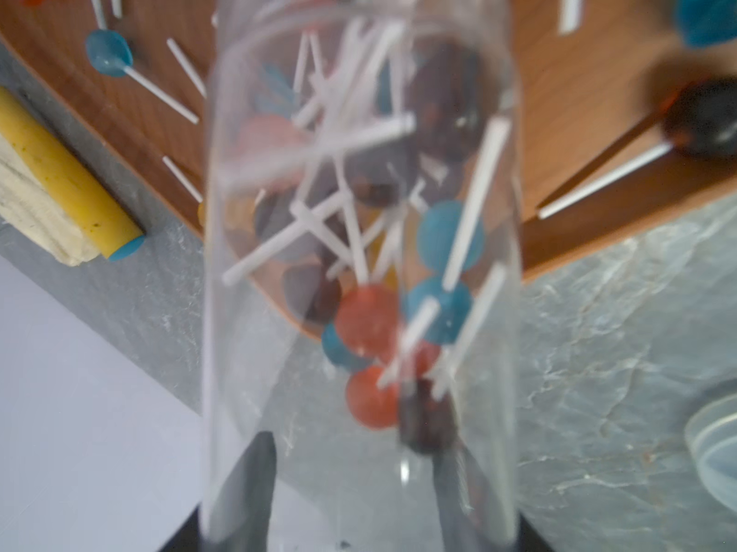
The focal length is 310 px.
nearer the camera, the surface at (192, 60) or the surface at (361, 528):
surface at (361, 528)
depth to the surface at (670, 98) (metres):
0.069
camera depth of the surface at (560, 324) (metres):
0.115
